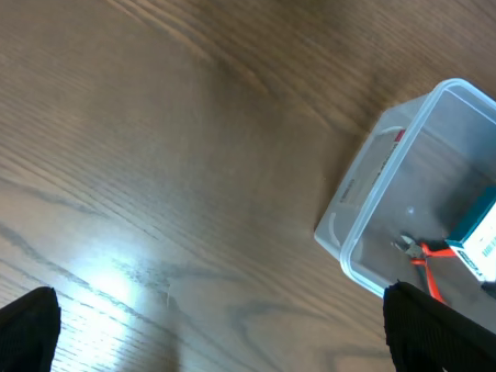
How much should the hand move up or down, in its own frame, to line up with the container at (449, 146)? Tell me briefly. It's 71 mm down.
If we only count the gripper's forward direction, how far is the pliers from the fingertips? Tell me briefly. 242 mm.
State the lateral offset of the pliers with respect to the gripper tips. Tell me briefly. 203 mm right to line up with the pliers.
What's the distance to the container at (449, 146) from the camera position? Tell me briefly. Its depth is about 389 mm.
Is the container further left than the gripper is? nope
